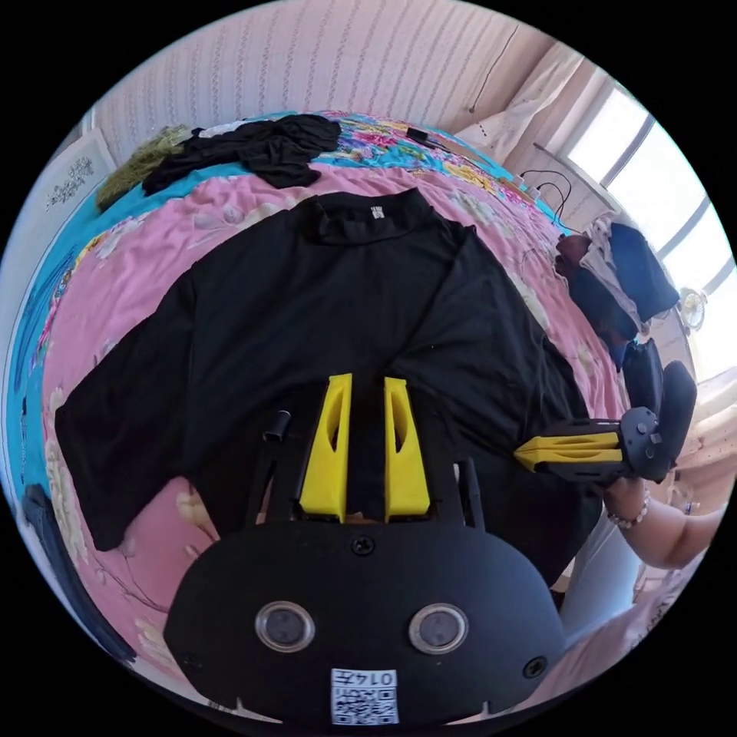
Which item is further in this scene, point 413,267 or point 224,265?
point 413,267

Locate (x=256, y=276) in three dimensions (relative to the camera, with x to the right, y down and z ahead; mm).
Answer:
(-112, -96, 180)

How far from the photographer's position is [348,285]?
0.21 m

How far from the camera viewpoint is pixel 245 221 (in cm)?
20.9

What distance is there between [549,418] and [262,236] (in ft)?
1.31

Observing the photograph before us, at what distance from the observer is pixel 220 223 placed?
0.655 ft

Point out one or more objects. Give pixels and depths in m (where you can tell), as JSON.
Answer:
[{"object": "black short-sleeved shirt", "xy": [307, 307], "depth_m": 0.192}, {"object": "pink floral bedspread", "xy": [116, 292]}, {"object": "bright window", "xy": [660, 184]}, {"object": "striped wall", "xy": [323, 62]}]

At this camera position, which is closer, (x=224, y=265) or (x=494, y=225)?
(x=224, y=265)

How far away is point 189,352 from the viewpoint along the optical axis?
5.51 inches

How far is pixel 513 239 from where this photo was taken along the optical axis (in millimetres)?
333

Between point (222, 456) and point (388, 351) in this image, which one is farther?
point (388, 351)

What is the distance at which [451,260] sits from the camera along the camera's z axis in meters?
0.26

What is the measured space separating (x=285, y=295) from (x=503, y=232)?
0.43 metres

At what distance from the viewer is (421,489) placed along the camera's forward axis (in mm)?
65

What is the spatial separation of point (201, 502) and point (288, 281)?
8.24 inches

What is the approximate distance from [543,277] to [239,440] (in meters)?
0.54

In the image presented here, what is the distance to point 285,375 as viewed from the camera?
0.548 ft

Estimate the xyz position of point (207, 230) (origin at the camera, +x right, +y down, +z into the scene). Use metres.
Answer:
(-0.211, -0.187, 0.192)
